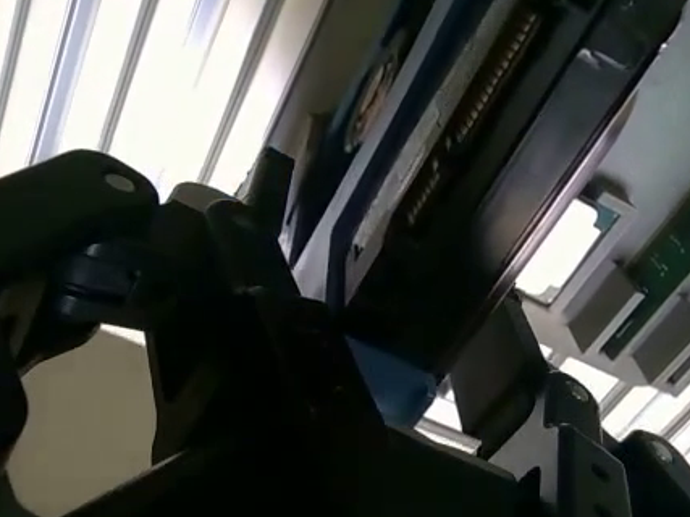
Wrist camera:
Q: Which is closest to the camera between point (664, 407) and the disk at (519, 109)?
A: disk at (519, 109)
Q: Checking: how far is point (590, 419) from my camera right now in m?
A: 0.112
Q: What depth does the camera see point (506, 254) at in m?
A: 0.096
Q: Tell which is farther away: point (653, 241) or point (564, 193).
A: point (653, 241)
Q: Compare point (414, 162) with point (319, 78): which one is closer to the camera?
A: point (414, 162)
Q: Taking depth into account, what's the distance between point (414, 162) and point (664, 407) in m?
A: 0.272
